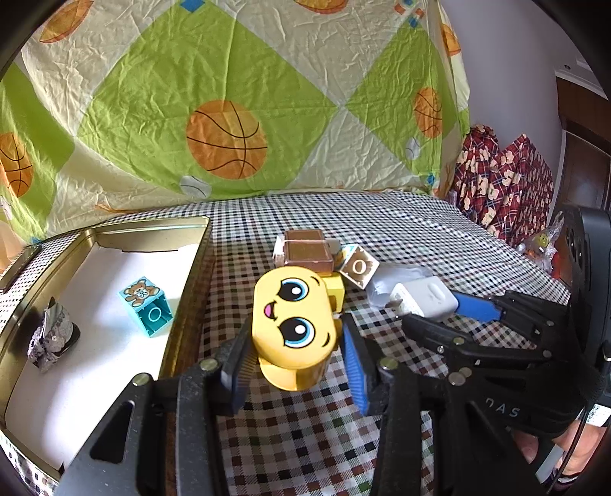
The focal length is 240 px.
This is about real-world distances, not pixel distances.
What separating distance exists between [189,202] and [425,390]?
0.49 meters

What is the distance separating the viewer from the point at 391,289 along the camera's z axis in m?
0.21

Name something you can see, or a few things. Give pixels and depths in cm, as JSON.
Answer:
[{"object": "yellow face block", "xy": [291, 324], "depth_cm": 10.3}, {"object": "brown boxes", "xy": [305, 253], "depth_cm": 21.0}, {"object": "teal block", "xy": [147, 307], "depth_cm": 15.2}, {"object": "gold tin", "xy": [183, 305], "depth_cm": 13.9}]

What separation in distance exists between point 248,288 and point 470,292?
27.3 centimetres

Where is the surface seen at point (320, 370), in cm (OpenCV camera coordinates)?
(1.0, 5.1, 10.1)

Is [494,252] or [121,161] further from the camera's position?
[494,252]

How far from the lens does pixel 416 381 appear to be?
0.07 metres

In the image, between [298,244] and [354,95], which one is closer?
[298,244]

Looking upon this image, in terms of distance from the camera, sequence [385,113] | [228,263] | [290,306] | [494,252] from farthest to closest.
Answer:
[385,113] > [494,252] > [228,263] > [290,306]

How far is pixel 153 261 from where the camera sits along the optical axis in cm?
24.9

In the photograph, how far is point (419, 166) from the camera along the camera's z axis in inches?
22.37

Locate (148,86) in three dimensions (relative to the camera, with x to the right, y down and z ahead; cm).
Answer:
(-25.7, -29.9, 25.2)

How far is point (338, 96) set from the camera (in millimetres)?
398

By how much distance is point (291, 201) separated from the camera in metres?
0.47

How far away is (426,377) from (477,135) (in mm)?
980

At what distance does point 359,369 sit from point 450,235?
0.43 meters

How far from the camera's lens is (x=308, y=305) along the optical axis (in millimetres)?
112

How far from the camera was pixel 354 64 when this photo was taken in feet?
1.20
